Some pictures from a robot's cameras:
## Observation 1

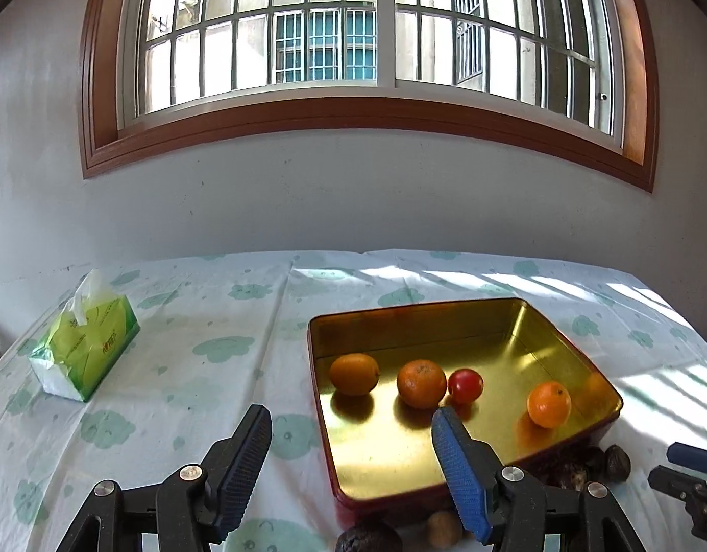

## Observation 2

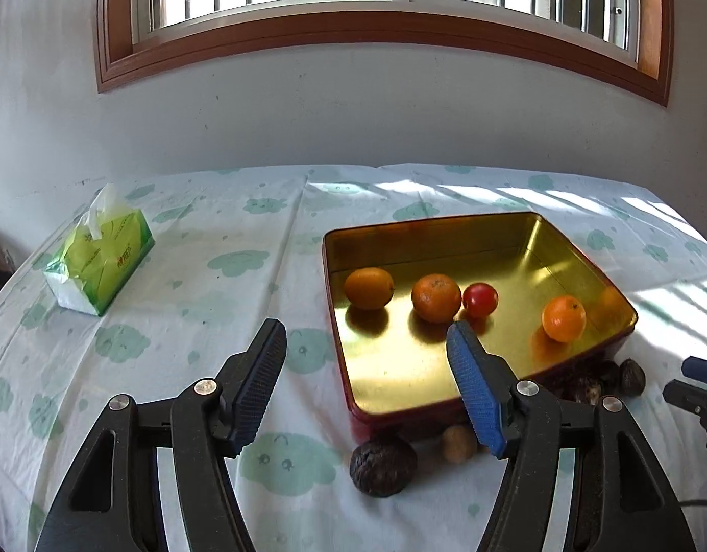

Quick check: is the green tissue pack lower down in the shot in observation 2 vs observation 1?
no
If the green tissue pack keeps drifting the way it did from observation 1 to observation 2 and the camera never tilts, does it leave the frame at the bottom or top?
top
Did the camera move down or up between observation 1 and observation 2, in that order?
down
